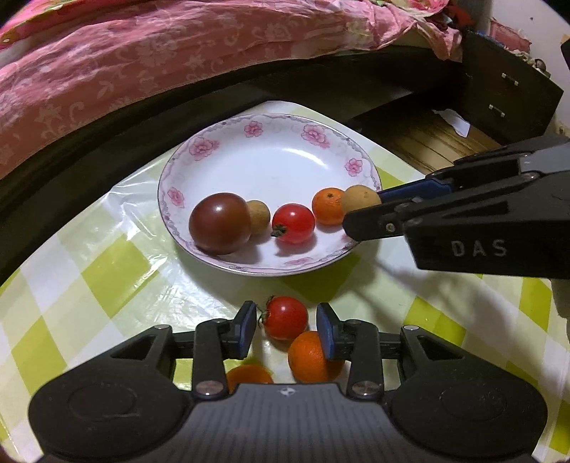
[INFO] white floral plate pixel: <270, 157>
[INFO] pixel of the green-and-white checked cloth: <106, 271>
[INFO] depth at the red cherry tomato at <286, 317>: 15.0 cm.
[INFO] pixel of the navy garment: Not found.
